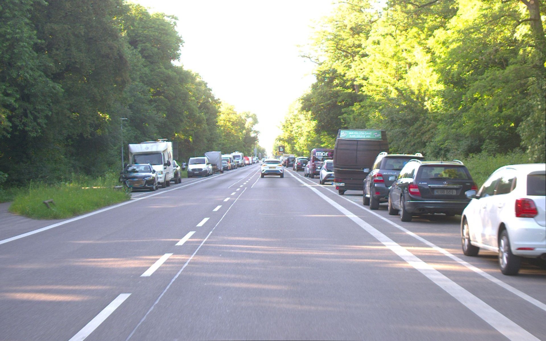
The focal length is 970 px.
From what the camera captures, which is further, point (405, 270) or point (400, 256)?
point (400, 256)

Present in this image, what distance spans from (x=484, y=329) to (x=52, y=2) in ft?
124

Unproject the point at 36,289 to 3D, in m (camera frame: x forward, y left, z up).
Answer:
(11.50, 2.77, -1.44)

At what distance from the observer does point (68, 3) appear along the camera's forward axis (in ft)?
161

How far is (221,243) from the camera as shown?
17.0 m

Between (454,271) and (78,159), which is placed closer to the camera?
(454,271)

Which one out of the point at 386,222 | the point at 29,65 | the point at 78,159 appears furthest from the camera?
the point at 78,159

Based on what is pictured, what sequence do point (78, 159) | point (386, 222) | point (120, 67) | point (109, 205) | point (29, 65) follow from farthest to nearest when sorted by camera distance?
point (78, 159) → point (120, 67) → point (29, 65) → point (109, 205) → point (386, 222)

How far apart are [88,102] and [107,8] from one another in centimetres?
534

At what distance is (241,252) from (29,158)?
37925 mm

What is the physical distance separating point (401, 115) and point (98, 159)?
23.0 metres

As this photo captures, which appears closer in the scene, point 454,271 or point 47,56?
point 454,271

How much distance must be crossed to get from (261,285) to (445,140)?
155ft

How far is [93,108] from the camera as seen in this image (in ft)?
162

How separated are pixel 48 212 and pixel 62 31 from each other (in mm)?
22704

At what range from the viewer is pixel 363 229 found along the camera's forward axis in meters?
20.4

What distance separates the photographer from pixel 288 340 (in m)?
8.17

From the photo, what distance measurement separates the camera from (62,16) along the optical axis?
48.6 metres

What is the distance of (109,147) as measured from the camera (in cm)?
7560

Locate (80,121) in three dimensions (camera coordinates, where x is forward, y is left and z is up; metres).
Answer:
(49.87, 9.74, 2.34)

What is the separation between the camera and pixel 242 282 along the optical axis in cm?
1191

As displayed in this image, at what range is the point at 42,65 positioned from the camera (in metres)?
44.0

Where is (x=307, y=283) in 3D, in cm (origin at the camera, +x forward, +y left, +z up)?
(1179, -44, -140)
